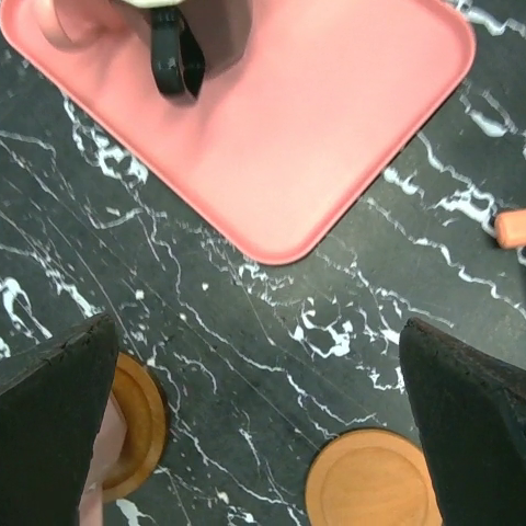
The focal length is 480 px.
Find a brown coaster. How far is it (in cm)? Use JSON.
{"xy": [135, 391], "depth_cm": 33.0}
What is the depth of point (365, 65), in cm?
33.5
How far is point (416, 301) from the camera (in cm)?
32.2
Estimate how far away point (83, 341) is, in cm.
12.1
